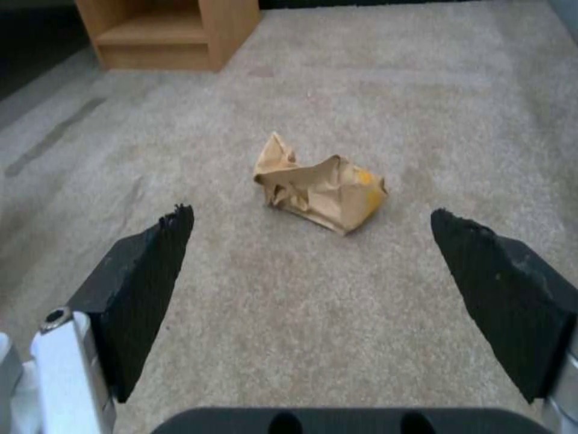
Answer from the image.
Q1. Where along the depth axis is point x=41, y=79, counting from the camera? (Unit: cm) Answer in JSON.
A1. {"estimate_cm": 91.9}

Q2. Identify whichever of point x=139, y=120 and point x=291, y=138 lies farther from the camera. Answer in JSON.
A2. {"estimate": "point x=139, y=120"}

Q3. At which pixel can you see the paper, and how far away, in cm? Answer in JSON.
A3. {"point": [319, 187], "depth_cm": 43.2}

